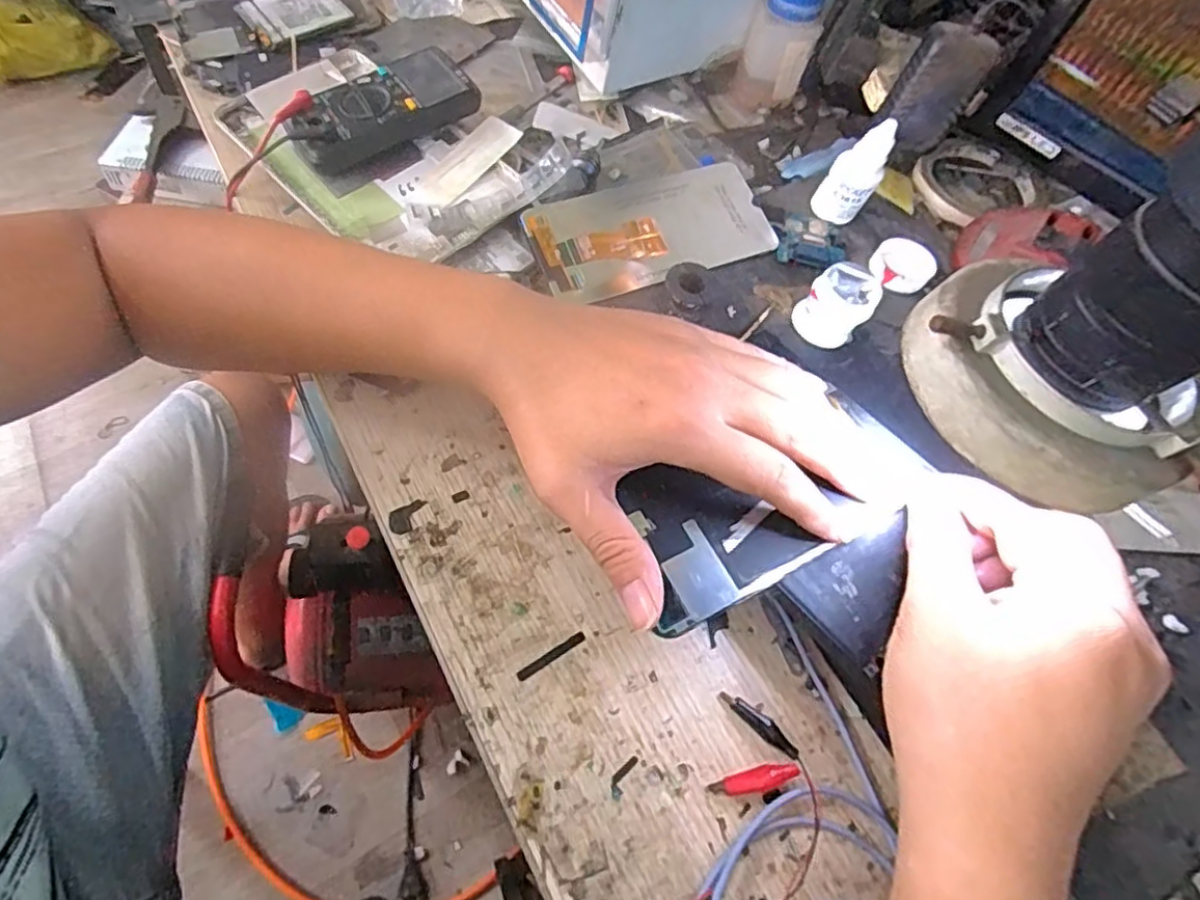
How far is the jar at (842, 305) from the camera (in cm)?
38.1
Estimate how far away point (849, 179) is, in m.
0.411
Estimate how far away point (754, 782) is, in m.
0.282
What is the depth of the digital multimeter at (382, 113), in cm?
45.9
